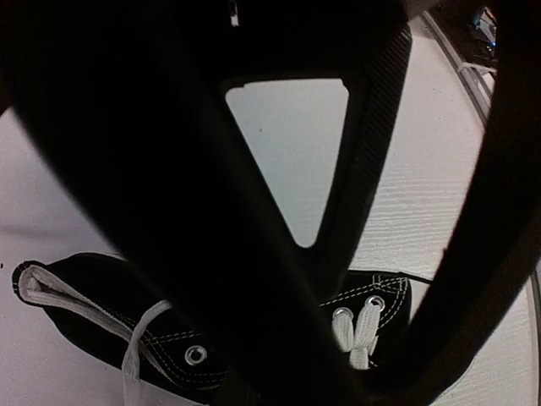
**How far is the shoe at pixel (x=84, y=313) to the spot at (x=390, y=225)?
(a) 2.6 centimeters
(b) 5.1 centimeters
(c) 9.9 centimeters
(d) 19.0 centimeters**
(d) 19.0 centimeters

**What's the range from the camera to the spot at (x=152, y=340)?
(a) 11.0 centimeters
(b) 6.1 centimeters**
(a) 11.0 centimeters

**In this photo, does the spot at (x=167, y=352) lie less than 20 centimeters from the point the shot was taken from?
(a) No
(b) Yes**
(b) Yes

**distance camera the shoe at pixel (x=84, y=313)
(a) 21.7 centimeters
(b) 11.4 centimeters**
(b) 11.4 centimeters

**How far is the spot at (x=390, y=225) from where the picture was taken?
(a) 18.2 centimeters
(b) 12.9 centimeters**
(a) 18.2 centimeters

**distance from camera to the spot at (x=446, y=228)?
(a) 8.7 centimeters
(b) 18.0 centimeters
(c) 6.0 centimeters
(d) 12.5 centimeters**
(b) 18.0 centimeters

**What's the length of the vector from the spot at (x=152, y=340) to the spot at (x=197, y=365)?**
2.5 centimeters

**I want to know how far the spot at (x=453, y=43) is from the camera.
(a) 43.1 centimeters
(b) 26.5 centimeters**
(b) 26.5 centimeters

